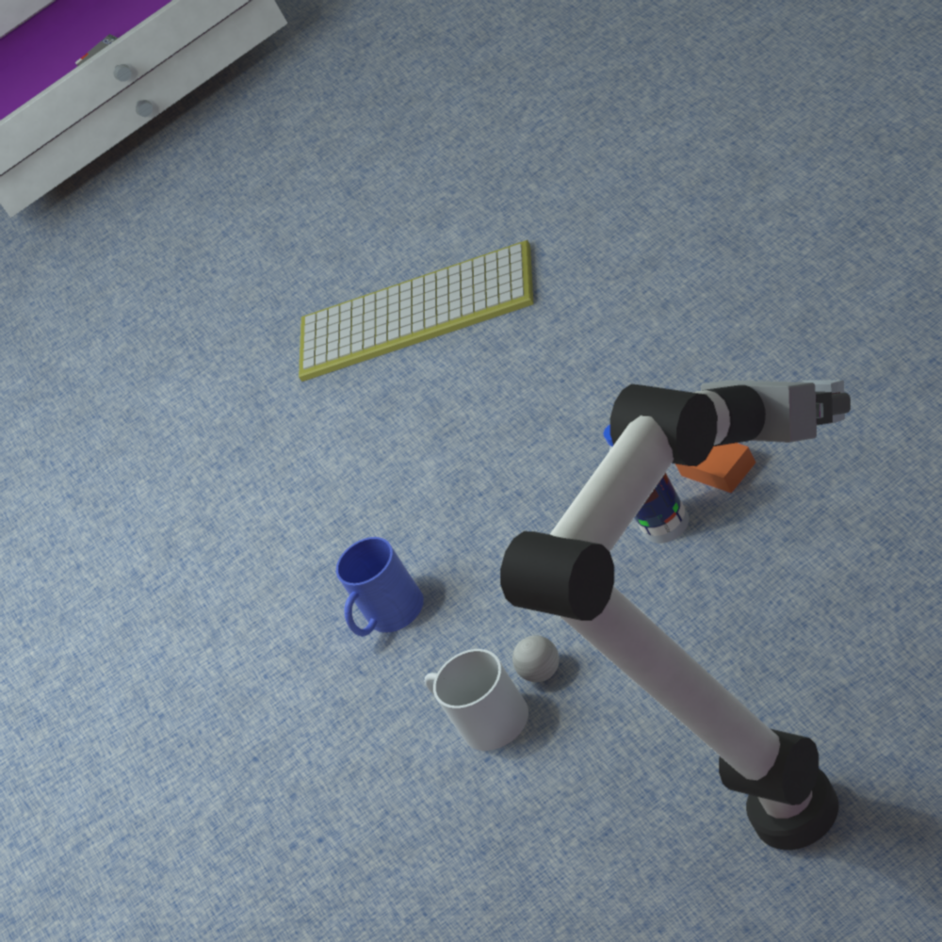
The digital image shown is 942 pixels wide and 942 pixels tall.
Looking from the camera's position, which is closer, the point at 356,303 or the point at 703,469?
the point at 703,469

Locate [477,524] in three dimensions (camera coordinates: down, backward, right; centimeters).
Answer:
(6.9, -358.0, 0.8)

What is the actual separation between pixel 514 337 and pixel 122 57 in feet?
2.974

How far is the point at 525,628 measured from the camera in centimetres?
341.7

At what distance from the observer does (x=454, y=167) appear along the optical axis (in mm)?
4129

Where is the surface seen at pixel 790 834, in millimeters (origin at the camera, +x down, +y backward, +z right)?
(396, -2996, 349)

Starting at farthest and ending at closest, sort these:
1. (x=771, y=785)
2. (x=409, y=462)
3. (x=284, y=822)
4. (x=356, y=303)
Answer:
(x=356, y=303), (x=409, y=462), (x=284, y=822), (x=771, y=785)

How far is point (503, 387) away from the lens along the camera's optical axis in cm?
374.2

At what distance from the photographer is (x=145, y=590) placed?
376.1 cm

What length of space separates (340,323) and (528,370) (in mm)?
349

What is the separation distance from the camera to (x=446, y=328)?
3860 millimetres

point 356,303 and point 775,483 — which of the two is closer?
point 775,483

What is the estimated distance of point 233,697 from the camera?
3.547 meters

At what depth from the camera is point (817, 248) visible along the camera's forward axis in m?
3.673

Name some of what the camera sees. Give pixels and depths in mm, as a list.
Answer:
- block [722,467]: 3423 mm

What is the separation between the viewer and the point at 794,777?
2954 mm

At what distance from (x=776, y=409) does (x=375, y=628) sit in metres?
0.845

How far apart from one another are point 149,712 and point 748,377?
89.4 cm
